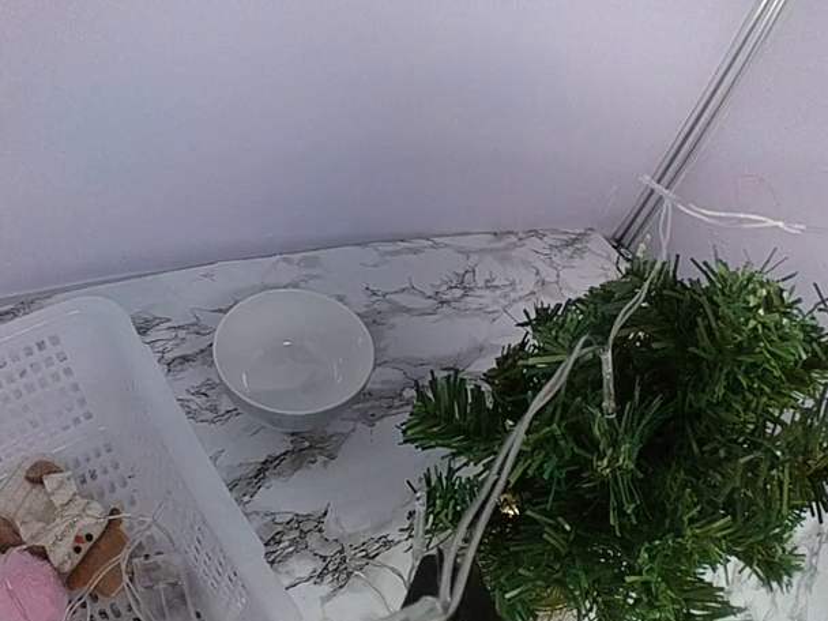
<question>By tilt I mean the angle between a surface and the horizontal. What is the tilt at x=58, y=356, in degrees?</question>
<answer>75 degrees</answer>
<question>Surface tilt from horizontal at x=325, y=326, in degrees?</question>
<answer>54 degrees</answer>
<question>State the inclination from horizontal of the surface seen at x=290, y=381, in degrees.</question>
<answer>14 degrees</answer>
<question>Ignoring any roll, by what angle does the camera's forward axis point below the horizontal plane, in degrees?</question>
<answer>42 degrees</answer>
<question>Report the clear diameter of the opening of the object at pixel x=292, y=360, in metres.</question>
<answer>0.111 m</answer>
